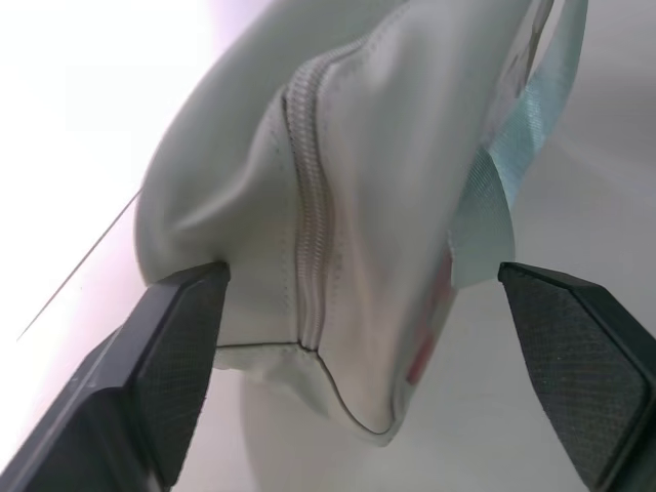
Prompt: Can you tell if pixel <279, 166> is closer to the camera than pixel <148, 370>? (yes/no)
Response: no

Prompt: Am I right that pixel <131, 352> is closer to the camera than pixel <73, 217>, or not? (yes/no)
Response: yes

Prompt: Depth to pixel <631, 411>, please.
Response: Depth: 6.1 cm.

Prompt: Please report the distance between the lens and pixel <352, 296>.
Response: Maybe 10.6 cm.

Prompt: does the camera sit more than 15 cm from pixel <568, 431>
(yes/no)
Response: no

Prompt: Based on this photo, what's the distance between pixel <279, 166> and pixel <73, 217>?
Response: The distance is about 23.9 cm.

